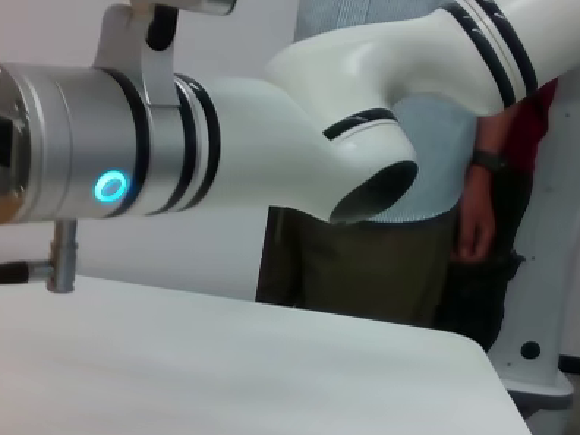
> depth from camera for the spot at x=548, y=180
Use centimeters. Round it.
196
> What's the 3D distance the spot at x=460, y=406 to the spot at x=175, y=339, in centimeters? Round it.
21
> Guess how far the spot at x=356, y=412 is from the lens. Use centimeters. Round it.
59
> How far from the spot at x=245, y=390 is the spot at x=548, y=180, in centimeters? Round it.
149
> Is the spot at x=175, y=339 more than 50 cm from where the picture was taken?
yes
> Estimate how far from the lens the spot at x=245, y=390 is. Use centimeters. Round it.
60
